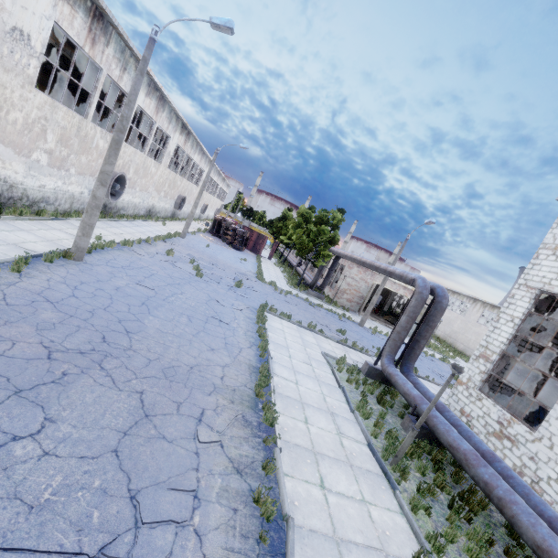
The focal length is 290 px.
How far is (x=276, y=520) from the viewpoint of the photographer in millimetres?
4904

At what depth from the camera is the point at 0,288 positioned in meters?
7.56

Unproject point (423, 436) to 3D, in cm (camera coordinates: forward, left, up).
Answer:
(1007, -499, -545)

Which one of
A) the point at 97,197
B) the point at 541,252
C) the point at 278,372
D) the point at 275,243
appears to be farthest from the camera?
the point at 275,243

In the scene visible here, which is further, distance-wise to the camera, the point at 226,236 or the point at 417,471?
the point at 226,236

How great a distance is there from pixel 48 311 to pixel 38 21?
36.8ft

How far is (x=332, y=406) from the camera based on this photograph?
960 centimetres

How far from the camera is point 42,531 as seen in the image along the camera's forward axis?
3.38m

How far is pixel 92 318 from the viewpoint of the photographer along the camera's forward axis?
321 inches

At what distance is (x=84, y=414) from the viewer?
515 centimetres

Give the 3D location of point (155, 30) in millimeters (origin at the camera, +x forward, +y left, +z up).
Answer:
(10270, 4326, 8637)

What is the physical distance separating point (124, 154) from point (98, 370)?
62.4ft

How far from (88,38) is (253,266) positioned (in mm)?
21282

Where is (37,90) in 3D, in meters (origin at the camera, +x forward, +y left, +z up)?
(11.94, 9.85, 7.68)

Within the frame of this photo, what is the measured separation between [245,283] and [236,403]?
14.6m

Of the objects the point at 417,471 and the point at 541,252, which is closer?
the point at 417,471

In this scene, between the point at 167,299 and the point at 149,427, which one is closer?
the point at 149,427

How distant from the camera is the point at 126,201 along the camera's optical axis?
23.9m

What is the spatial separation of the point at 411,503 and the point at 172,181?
33.8 m

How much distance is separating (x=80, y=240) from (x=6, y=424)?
858 centimetres

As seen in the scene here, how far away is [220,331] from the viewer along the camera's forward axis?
37.0ft

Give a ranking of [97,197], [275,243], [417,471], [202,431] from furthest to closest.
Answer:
1. [275,243]
2. [97,197]
3. [417,471]
4. [202,431]

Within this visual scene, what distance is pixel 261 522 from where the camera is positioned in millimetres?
4735
